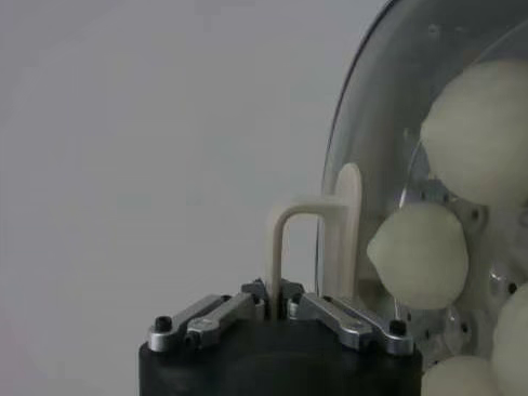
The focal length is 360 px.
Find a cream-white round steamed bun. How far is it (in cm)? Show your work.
Location: (418, 247)
Edges: (388, 291), (458, 221)
Size in the image = sqrt((458 - 388)^2 + (291 - 221)^2) = 99 px
Actual size: about 6.6 cm
Distance from the camera = focal length * actual size / size in the image = 360 * 6.6 / 99 = 24.0 cm
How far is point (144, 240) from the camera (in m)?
0.538
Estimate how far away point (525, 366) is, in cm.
12.6
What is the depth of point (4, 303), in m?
0.545
